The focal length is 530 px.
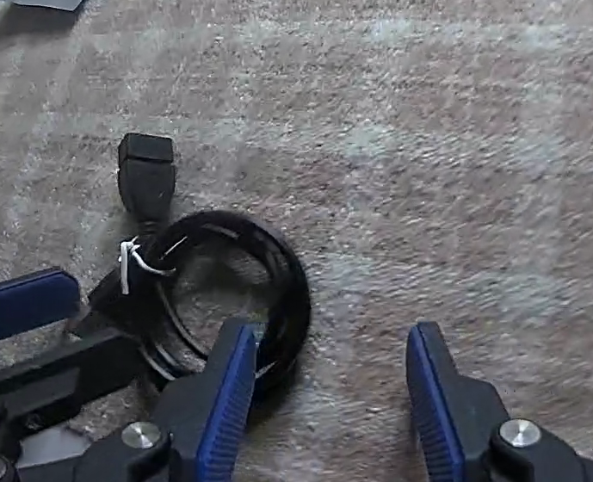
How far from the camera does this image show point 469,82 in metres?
0.144

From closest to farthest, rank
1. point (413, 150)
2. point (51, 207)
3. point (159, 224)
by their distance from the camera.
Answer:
point (413, 150), point (159, 224), point (51, 207)

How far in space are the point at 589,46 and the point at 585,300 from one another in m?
0.075

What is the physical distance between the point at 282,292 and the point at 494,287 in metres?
0.057

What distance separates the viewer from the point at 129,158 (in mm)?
157

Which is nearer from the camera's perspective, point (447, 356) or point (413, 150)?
point (447, 356)

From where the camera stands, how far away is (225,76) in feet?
0.580

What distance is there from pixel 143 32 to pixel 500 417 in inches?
7.49

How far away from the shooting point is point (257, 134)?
0.166 metres

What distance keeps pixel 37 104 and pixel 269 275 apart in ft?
0.473

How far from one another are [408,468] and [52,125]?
18.8cm

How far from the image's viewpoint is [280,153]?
162 millimetres

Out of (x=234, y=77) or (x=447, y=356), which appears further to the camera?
(x=234, y=77)

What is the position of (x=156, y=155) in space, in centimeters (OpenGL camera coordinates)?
(-4.4, 2.6, -16.1)

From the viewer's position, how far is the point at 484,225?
135 mm

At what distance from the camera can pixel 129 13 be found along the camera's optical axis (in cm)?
20.5

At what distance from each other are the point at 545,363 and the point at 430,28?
0.105 m

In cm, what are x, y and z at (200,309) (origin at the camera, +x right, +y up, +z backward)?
(-3.0, -2.1, -16.0)

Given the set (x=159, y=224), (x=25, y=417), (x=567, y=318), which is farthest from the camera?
(x=159, y=224)

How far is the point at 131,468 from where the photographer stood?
7.2cm

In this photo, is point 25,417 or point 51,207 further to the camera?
point 51,207

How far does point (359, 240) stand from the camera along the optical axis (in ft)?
0.481

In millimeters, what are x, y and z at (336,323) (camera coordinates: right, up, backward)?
(11, -23, -144)
